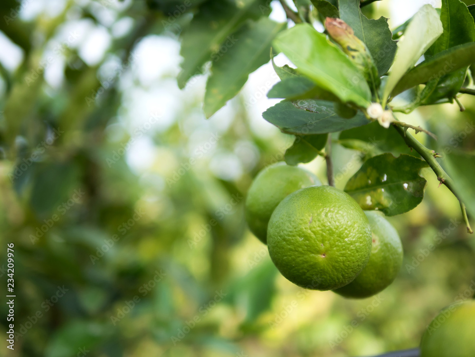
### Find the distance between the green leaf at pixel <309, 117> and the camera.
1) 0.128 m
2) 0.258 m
2

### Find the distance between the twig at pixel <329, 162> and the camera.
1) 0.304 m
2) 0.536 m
1

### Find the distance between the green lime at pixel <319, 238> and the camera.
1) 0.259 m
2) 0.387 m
1

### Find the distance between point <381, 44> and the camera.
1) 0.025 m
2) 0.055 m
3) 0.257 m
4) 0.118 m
3

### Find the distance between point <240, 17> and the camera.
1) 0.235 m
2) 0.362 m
2

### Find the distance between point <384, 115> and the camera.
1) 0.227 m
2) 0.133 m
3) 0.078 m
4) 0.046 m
1

